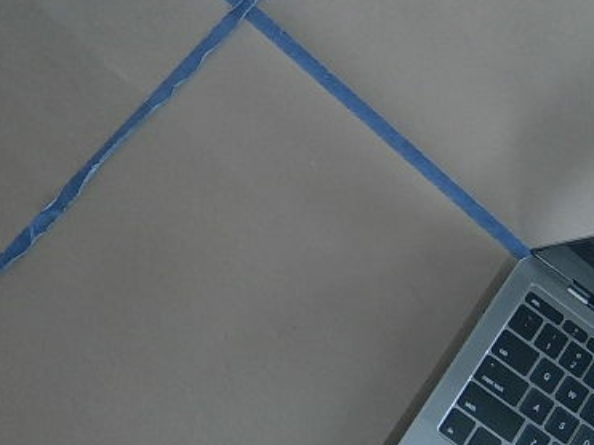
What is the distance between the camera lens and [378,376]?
43.1 centimetres

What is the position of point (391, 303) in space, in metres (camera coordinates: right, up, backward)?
(0.056, -0.048, -0.438)

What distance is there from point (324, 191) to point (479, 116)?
110 mm

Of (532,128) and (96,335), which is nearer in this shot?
(96,335)

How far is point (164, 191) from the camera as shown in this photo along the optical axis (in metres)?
0.43

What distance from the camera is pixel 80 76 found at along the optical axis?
1.418 feet

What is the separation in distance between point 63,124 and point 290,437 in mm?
220

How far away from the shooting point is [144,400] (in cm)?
41.0

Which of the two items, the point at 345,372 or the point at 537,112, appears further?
the point at 537,112

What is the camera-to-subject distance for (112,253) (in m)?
0.42

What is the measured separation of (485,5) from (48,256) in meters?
0.30

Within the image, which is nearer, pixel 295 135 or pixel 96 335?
pixel 96 335

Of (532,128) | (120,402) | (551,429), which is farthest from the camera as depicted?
(532,128)

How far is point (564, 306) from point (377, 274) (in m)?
0.12

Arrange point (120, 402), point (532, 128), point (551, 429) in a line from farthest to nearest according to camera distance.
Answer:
1. point (532, 128)
2. point (551, 429)
3. point (120, 402)

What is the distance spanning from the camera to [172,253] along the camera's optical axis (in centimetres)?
42.5

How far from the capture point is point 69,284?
1.359ft

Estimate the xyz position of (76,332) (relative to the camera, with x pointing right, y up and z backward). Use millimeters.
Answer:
(-122, -61, -411)

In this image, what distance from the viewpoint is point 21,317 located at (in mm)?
408

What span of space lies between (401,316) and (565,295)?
4.08 inches

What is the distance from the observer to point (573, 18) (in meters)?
0.48

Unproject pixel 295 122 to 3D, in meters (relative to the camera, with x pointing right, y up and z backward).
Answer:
(-0.001, 0.059, -0.446)

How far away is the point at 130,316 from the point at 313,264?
0.354ft
